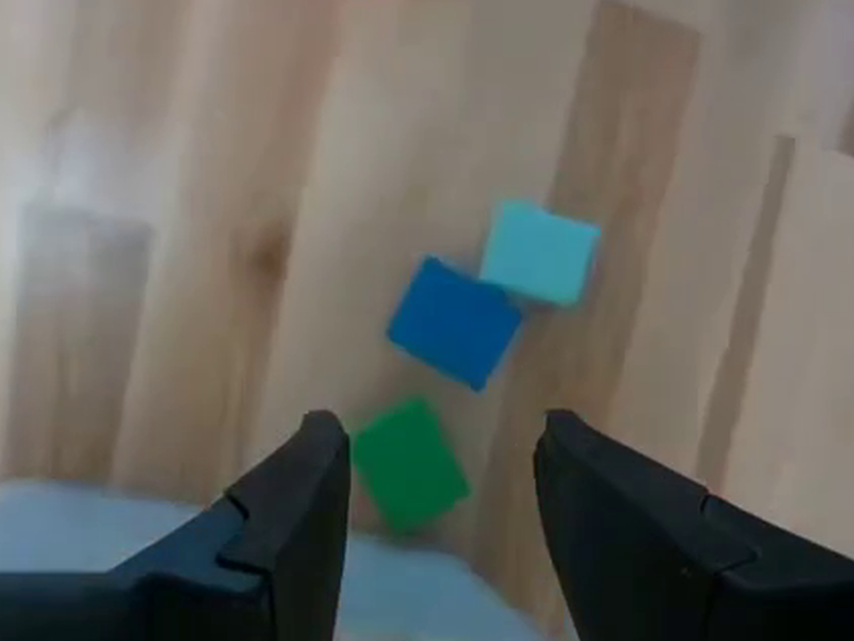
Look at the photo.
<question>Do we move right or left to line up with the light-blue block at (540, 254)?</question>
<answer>right</answer>
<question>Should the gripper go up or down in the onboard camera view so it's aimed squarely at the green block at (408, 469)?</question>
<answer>down</answer>
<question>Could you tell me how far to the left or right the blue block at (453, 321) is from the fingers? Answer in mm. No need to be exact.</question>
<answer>right 14</answer>
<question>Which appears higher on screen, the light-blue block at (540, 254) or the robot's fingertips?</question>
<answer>the light-blue block at (540, 254)</answer>
